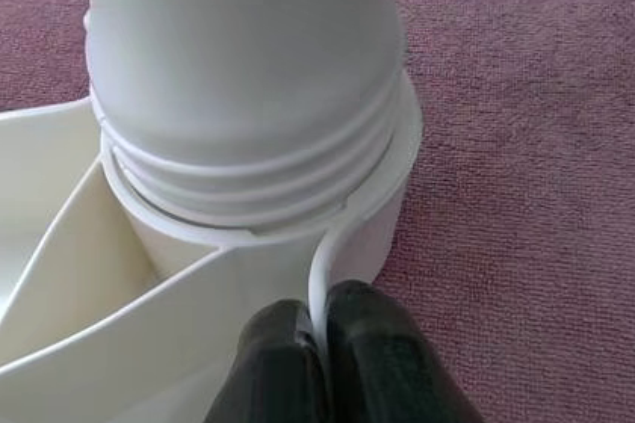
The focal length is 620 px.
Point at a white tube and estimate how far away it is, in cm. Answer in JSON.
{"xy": [244, 47], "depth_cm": 9.1}
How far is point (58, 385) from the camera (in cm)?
12.9
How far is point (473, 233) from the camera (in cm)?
16.6
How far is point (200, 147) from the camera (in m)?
0.10
